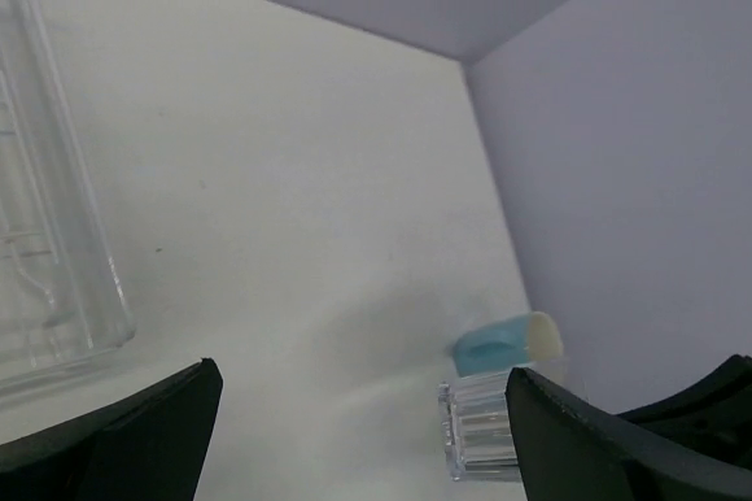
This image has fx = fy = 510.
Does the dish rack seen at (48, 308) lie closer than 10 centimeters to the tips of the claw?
Nope.
